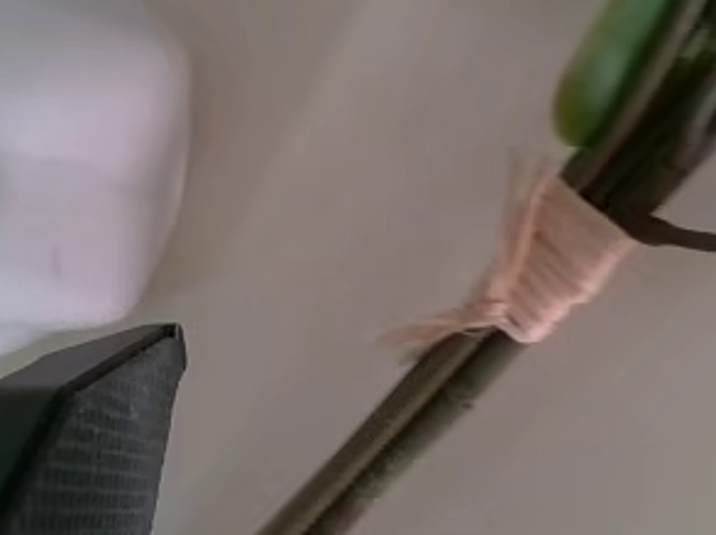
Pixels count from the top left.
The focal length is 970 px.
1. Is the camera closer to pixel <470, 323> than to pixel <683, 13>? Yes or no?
No
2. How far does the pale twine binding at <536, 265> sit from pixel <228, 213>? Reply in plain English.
distance from pixel <228, 213> to the pale twine binding at <536, 265> is roughly 6.8 centimeters
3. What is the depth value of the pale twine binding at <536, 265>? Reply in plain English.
The distance from the camera to the pale twine binding at <536, 265> is 11.6 centimeters.
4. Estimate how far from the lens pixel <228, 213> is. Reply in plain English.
The camera sees pixel <228, 213> at a depth of 16.7 centimeters.
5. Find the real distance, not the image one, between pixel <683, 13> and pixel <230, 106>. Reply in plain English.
The straight-line distance between pixel <683, 13> and pixel <230, 106> is 8.3 centimeters.
